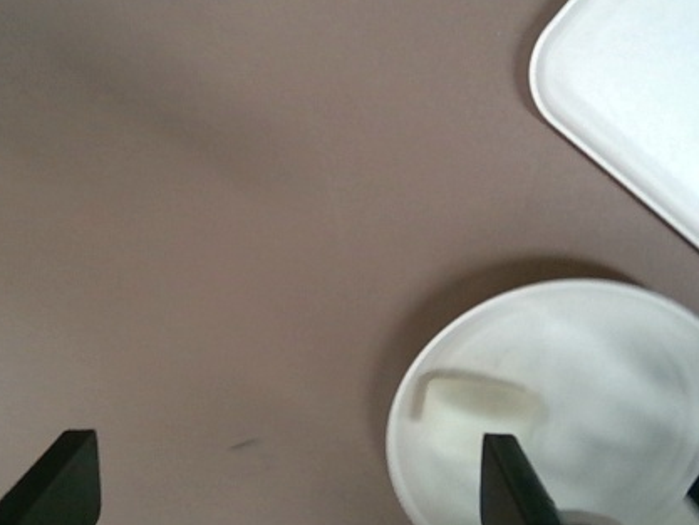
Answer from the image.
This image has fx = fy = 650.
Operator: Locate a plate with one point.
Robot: (627,405)
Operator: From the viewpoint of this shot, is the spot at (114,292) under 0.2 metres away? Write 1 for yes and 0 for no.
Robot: 0
